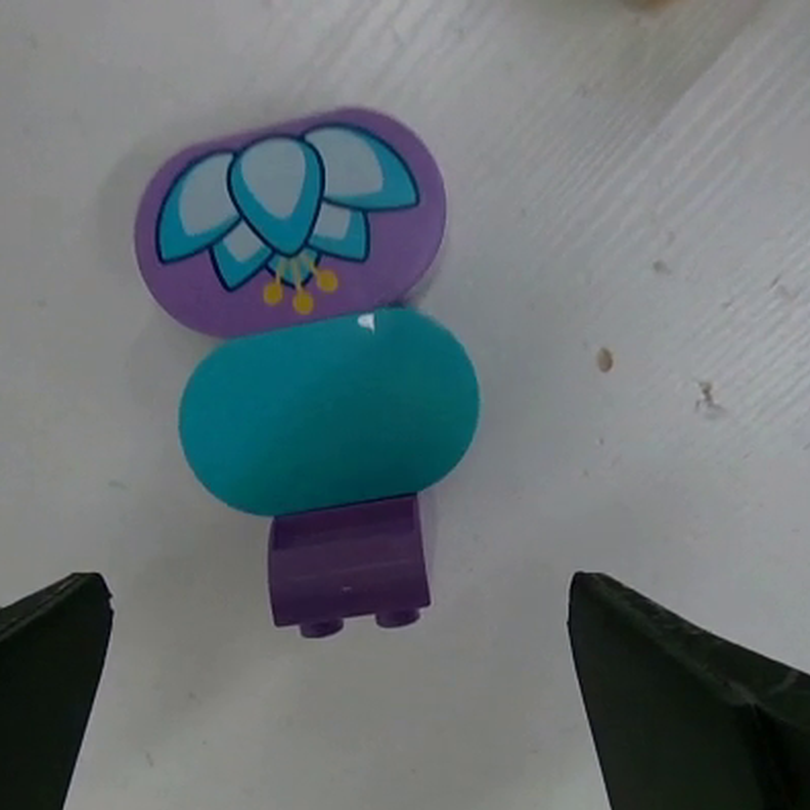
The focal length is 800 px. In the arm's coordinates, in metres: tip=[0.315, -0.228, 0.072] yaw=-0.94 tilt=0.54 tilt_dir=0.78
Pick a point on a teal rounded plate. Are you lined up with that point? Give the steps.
Teal rounded plate: at (346, 410)
Spot straight below the gripper: (338, 569)
Gap right in the image ~ 0.000 m
Gap up in the image ~ 0.027 m
Image right, in the arm's axes = (cos(yaw), sin(yaw)) = (cos(-0.94), sin(-0.94)) = (0.590, -0.808)
Image up, in the arm's axes = (-sin(yaw), cos(yaw)) = (0.808, 0.590)
Move = gap right * image right + gap up * image up = 0.000 * (0.590, -0.808) + 0.027 * (0.808, 0.590) = (0.022, 0.016) m
Goal = tip + move = (0.315, -0.228) + (0.022, 0.016) = (0.337, -0.212) m
Length of the move = sqrt(0.022**2 + 0.016**2) = 0.027 m
Lined up (within 0.02 m)? 0.027 >= 0.02, so no
